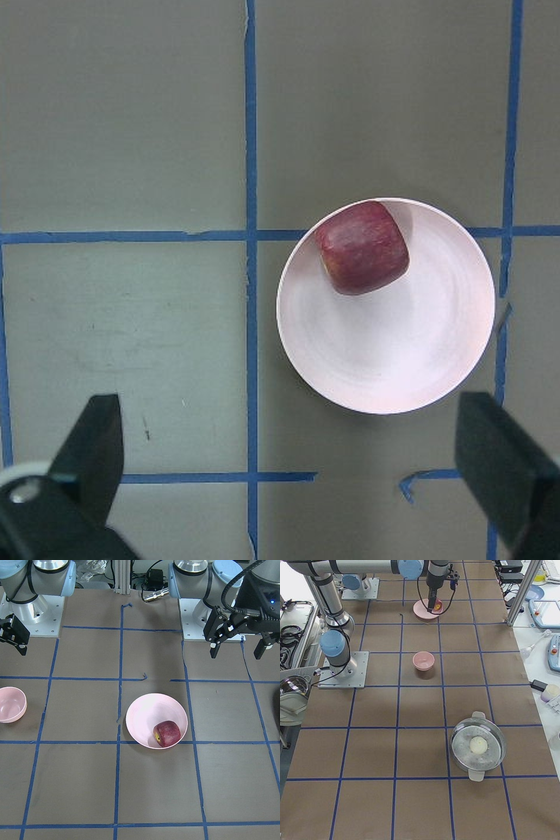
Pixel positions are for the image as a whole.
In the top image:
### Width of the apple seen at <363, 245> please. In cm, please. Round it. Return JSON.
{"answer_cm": 7}

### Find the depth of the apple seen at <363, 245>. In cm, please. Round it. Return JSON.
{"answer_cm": 45}

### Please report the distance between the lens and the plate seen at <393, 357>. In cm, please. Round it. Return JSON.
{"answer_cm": 53}

